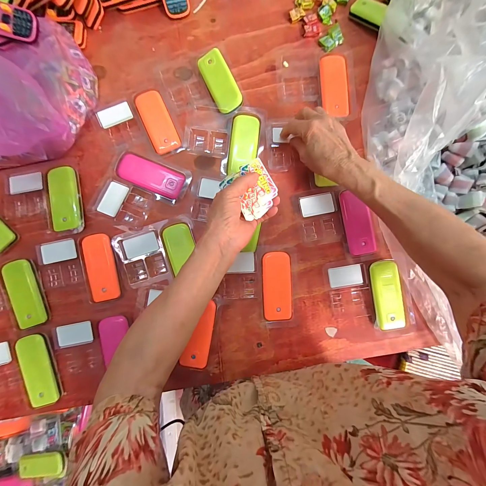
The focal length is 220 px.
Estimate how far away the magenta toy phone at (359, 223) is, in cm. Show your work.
Opposite edges: (348, 190), (359, 255)
Real size across the view ≈ 10.6 cm
Apparent size = √((359 − 348)² + (255 − 190)²) = 66 px
Depth = focal length × real size ÷ apparent size = 220 × 10.6 ÷ 66 = 35.3 cm
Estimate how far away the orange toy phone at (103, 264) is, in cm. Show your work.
Opposite edges: (92, 234), (108, 300)
Real size across the view ≈ 10.6 cm
Apparent size = √((108 − 92)² + (300 − 234)²) = 68 px
Depth = focal length × real size ÷ apparent size = 220 × 10.6 ÷ 68 = 34.3 cm
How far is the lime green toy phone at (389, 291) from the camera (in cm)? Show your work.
Opposite edges: (381, 260), (392, 329)
Real size across the view ≈ 11.1 cm
Apparent size = √((392 − 381)² + (329 − 260)²) = 70 px
Depth = focal length × real size ÷ apparent size = 220 × 11.1 ÷ 70 = 34.9 cm
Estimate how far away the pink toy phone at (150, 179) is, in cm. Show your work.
Opposite edges: (118, 163), (182, 189)
Real size across the view ≈ 11.2 cm
Apparent size = √((182 − 118)² + (189 − 163)²) = 69 px
Depth = focal length × real size ÷ apparent size = 220 × 11.2 ÷ 69 = 35.7 cm
